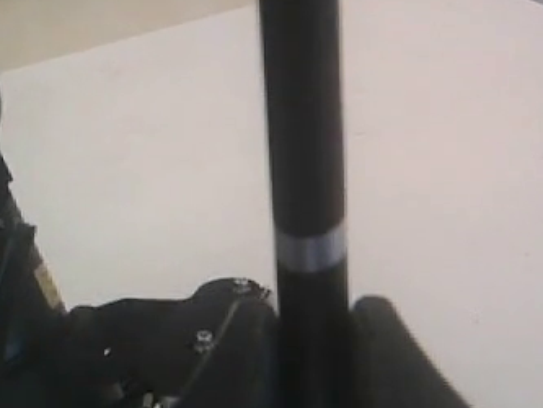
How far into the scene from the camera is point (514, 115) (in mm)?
683

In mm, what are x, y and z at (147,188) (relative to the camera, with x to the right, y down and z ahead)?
(-103, -13, 670)

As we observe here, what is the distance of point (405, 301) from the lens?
1.635 feet

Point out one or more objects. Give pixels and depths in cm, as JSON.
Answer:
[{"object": "brush", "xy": [297, 35], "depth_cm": 8.6}]

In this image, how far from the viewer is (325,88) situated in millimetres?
89

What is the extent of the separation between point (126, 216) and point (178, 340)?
1.209 ft

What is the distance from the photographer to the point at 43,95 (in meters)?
0.895

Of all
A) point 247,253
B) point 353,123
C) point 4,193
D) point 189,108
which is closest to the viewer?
point 4,193

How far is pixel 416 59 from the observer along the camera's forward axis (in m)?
0.821

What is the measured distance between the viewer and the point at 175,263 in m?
0.572

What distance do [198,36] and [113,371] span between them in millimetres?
753

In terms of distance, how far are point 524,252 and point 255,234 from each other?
188mm

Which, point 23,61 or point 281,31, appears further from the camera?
point 23,61

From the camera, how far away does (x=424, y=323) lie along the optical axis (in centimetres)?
47.7

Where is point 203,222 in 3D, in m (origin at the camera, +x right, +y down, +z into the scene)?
(-0.052, 0.014, 0.612)

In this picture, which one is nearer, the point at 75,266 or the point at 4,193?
the point at 4,193

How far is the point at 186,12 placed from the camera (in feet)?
3.599

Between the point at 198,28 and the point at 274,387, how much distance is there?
3.109ft
